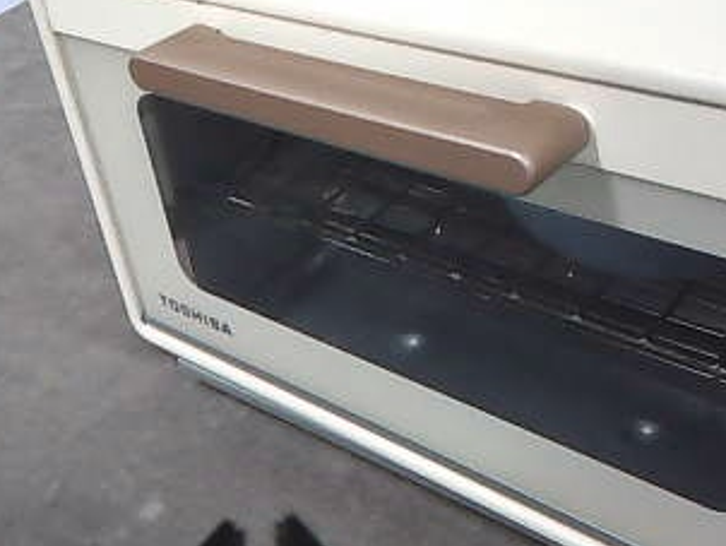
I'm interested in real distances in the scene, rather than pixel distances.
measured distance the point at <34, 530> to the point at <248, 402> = 0.104 metres
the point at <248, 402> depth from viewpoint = 0.468 metres
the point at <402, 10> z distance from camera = 0.285 metres
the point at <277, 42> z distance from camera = 0.312 metres
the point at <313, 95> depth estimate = 0.286 metres
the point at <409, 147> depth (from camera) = 0.266 metres
